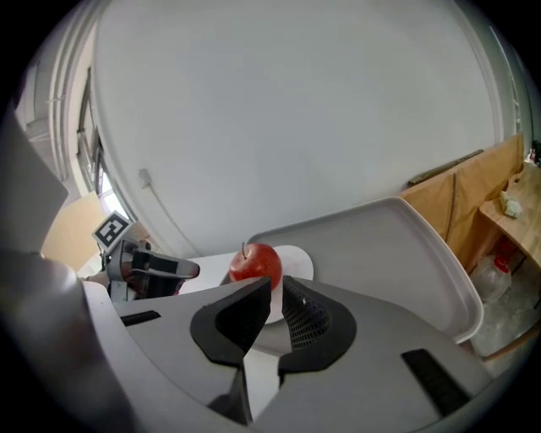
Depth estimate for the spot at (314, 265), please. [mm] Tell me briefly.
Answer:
The distance from the camera to the spot at (314, 265) is 205 millimeters.
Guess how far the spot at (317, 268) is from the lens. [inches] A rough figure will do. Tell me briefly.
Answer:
From the viewpoint of this photo, the spot at (317, 268) is 8 inches away.
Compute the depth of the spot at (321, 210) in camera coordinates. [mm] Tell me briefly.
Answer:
In this image, the depth of the spot at (321, 210) is roughly 430 millimeters.
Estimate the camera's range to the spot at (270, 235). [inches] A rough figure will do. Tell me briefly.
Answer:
Measured from the camera, the spot at (270, 235) is 14 inches away.
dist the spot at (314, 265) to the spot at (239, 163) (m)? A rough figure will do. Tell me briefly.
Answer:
distance from the spot at (314, 265) to the spot at (239, 163) is roughly 0.37 meters
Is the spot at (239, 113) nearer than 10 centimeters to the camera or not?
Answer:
Nope
